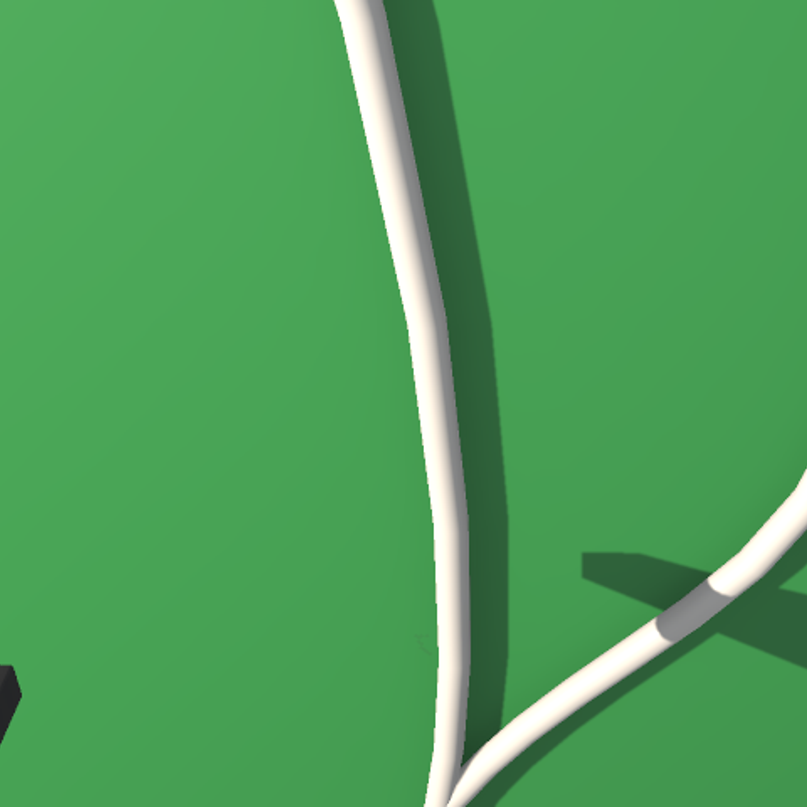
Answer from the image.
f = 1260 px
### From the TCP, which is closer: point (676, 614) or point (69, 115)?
point (676, 614)

